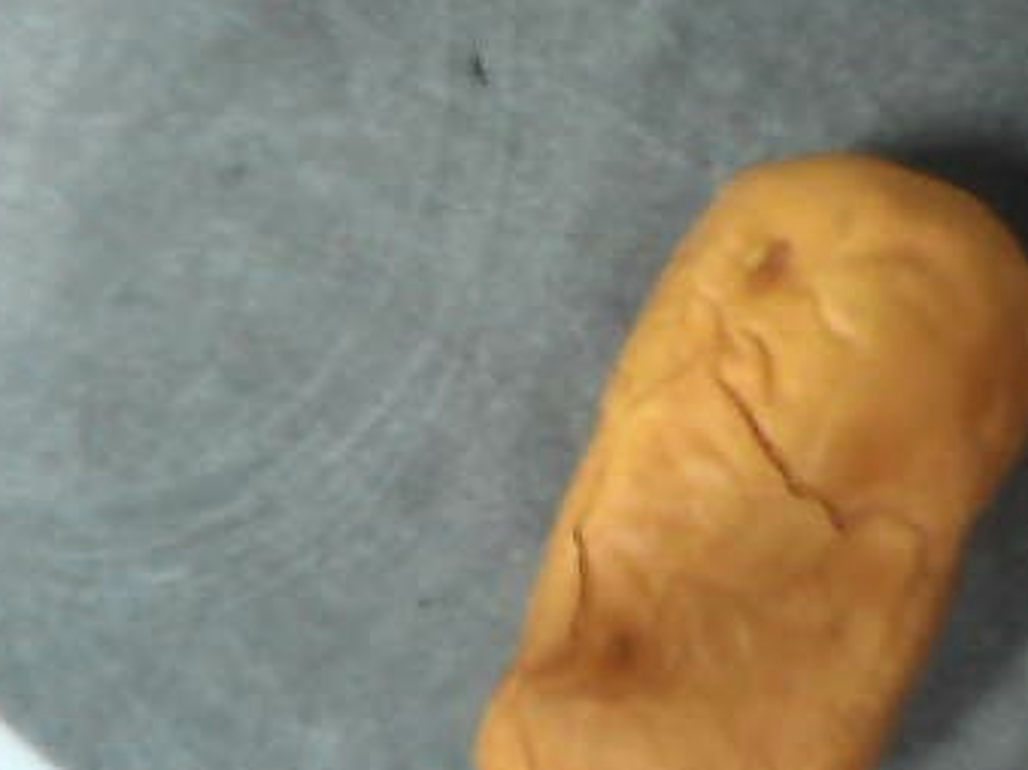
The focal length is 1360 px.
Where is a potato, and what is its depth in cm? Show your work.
Pixel: (820, 401)
Opposite edges: (590, 445), (943, 606)
Size in pixels = √((943 − 590)² + (606 − 445)²) = 388 px
Actual size ≈ 4.4 cm
Depth = focal length × actual size / size in pixels = 1360 × 4.4 / 388 = 15.4 cm
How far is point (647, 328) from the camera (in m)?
0.161
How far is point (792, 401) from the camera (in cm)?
14.5
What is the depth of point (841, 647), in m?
0.145
